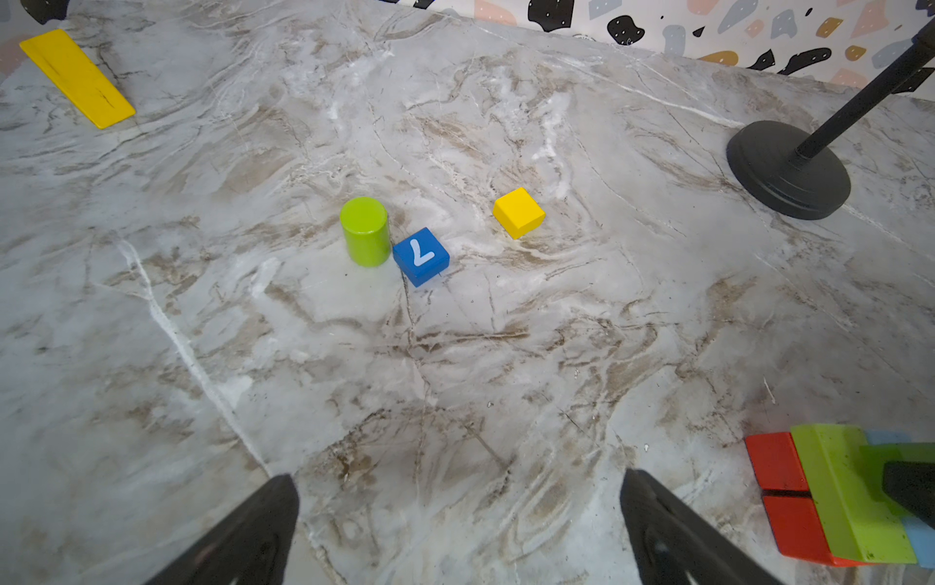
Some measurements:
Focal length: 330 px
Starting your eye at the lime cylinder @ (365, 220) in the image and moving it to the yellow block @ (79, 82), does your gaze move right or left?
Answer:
left
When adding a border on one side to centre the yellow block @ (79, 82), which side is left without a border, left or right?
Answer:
right
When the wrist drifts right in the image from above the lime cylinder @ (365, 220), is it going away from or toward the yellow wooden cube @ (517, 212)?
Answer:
toward
